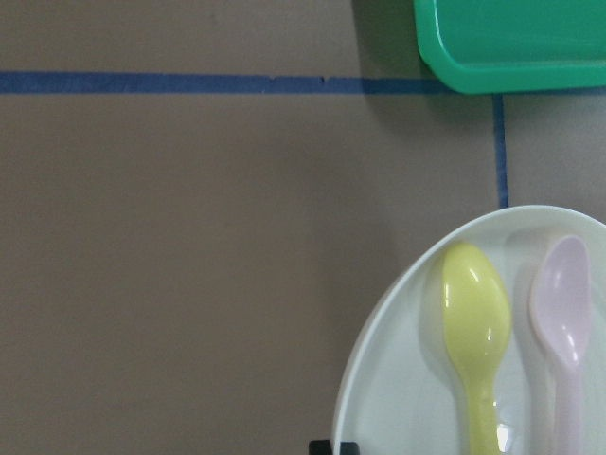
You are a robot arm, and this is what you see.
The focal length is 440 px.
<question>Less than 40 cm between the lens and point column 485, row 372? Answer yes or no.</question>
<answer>Yes.</answer>
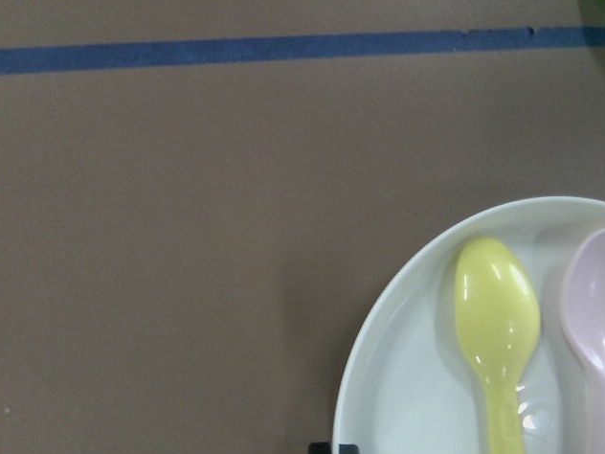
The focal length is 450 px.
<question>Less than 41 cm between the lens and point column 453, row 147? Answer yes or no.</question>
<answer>Yes.</answer>
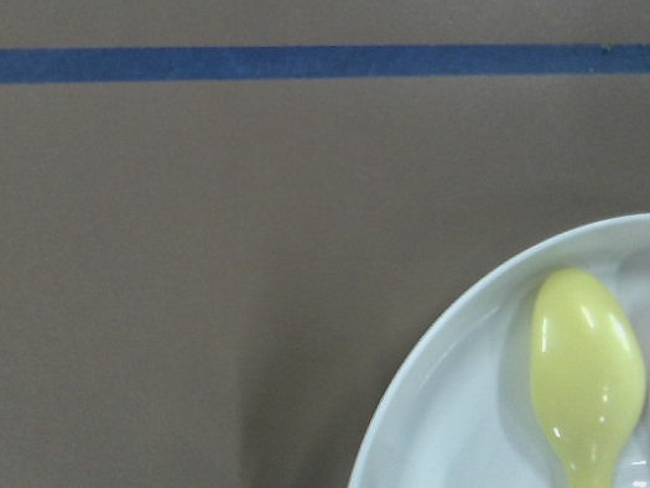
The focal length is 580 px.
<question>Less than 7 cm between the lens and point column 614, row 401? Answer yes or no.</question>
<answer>No.</answer>
